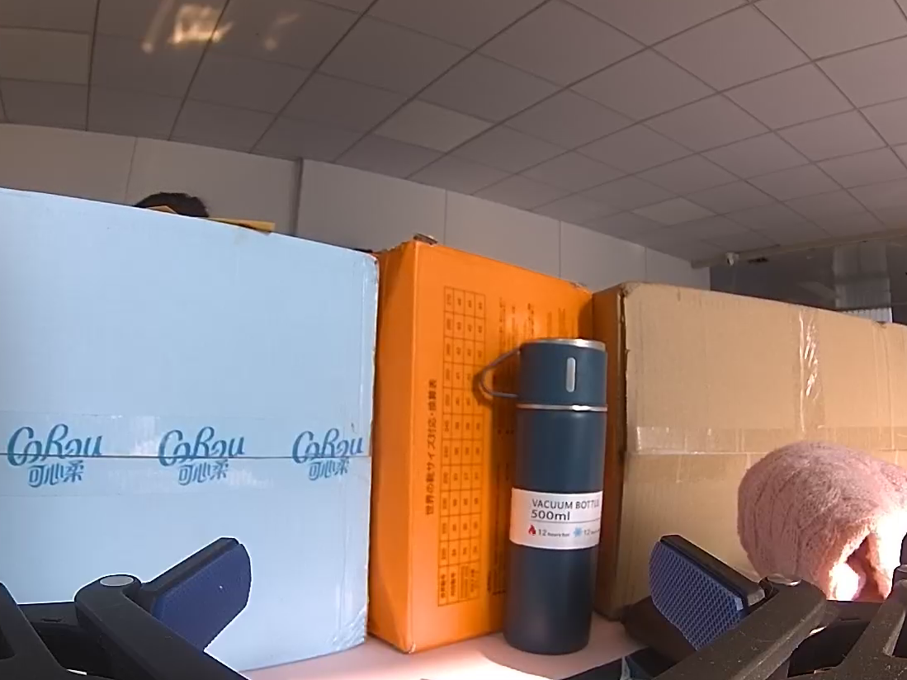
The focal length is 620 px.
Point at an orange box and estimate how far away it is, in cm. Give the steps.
Location: (451, 310)
Endpoints: (473, 637), (485, 257)
Span in pixels = sqrt((485 - 473)^2 + (637 - 257)^2) = 380 px
Real span: about 27.8 cm
Distance from the camera = focal length * real span / span in pixels = 620 * 27.8 / 380 = 45.4 cm
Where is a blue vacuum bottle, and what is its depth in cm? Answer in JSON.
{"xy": [562, 373], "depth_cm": 40.3}
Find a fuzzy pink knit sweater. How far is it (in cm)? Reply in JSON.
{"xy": [828, 515], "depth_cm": 23.8}
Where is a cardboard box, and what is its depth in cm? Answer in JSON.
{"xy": [718, 380], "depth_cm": 48.3}
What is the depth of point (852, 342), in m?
0.529
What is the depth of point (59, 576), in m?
0.262
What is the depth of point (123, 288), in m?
0.294
